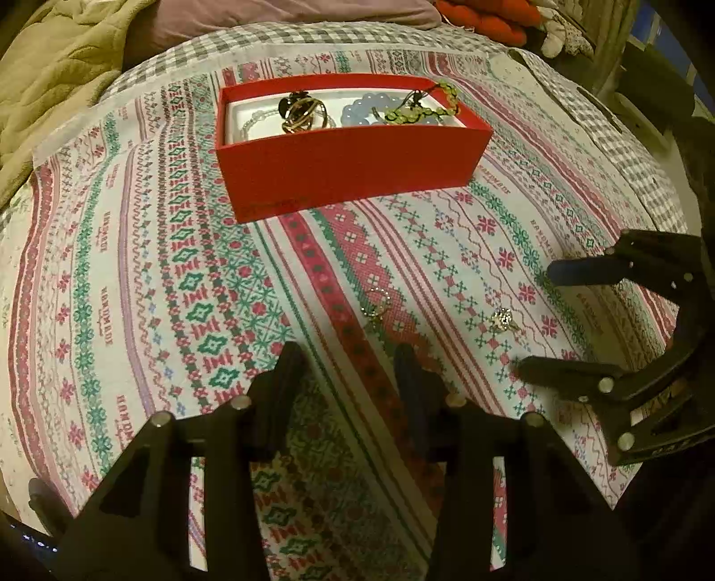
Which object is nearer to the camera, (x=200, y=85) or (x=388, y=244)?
(x=388, y=244)

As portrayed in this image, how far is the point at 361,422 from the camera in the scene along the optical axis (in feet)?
0.374

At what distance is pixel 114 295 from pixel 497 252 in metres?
0.254

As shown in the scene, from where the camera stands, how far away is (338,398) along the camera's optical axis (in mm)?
119

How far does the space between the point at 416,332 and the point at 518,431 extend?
8.0 cm

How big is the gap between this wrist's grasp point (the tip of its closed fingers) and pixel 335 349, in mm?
5

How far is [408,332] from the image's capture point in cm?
13.9

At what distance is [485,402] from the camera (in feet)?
0.395

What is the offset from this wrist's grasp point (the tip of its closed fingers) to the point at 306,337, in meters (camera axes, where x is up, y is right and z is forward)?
(0.007, -0.019, 0.001)

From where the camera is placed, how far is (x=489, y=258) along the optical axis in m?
0.166

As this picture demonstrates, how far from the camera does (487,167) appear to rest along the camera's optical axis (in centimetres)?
21.2

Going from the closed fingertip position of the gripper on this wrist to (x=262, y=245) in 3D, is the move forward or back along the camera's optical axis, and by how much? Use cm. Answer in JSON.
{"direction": "forward", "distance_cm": 2.3}

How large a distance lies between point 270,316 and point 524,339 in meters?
0.148

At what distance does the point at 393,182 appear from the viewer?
0.174 metres

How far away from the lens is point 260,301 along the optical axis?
136 millimetres

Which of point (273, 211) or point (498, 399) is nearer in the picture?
point (498, 399)

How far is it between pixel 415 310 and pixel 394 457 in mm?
77

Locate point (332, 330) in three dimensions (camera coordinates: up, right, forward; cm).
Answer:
(-2.4, -0.7, 13.5)

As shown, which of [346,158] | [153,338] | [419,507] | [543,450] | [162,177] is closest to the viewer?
[543,450]

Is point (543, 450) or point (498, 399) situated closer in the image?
point (543, 450)

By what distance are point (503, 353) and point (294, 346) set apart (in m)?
0.114

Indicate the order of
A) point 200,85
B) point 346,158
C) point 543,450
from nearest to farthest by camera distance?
1. point 543,450
2. point 346,158
3. point 200,85

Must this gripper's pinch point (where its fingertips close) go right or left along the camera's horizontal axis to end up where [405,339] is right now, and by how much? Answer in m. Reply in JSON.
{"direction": "right", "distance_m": 0.030}

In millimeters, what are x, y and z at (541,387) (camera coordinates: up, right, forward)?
(-62, 114, 122)

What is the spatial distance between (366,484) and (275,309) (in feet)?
0.315

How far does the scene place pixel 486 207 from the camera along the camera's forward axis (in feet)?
0.610

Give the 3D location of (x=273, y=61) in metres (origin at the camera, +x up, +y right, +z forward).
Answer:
(0.273, -0.090, 0.251)
